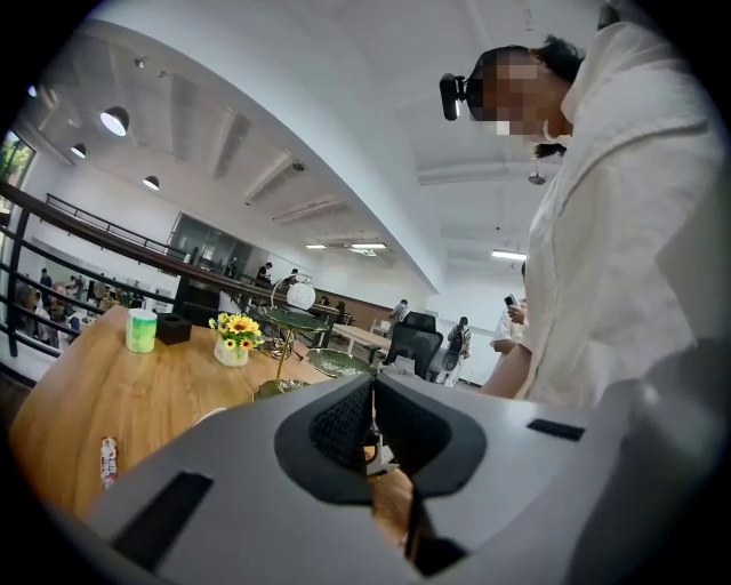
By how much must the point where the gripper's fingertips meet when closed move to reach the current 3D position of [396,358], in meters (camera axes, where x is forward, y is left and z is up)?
(1.527, -0.283, -0.609)

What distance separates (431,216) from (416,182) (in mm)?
846

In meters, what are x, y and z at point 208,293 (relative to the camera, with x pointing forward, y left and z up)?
(3.930, 4.569, -0.044)

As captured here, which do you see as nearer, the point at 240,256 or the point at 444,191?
the point at 444,191

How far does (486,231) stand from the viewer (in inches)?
124.98

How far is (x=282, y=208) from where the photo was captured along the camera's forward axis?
5.008 meters

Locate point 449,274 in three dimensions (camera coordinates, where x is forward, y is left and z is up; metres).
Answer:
(4.516, -2.269, 0.466)

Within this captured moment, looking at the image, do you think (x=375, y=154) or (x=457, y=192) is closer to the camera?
(x=375, y=154)

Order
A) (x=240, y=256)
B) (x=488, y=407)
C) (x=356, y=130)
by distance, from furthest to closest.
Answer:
(x=240, y=256), (x=356, y=130), (x=488, y=407)

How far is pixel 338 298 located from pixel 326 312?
14.450 ft

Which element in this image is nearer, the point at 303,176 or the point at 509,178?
the point at 509,178

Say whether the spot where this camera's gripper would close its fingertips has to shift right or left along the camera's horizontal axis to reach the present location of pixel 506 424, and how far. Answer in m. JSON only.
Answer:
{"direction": "right", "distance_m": 0.041}

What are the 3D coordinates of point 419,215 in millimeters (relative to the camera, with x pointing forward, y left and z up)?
(2840, -922, 1349)

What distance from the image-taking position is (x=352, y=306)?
571.3 centimetres

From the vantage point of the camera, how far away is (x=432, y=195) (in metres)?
2.853

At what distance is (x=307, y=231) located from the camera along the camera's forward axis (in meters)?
6.001

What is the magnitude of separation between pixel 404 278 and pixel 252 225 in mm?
5214

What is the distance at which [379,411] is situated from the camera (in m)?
0.097

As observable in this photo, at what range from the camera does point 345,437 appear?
0.242 ft

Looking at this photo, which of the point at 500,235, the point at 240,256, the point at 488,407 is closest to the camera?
the point at 488,407

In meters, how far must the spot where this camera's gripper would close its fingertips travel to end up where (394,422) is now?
0.034

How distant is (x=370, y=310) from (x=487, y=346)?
3.400 metres

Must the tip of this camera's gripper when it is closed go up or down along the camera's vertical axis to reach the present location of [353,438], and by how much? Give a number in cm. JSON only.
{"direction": "down", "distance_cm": 2.9}

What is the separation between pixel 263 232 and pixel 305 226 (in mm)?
1488

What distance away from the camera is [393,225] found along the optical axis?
2.225 metres

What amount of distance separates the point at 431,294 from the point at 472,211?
2.402 m

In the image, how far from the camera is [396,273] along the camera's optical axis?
209.11 inches
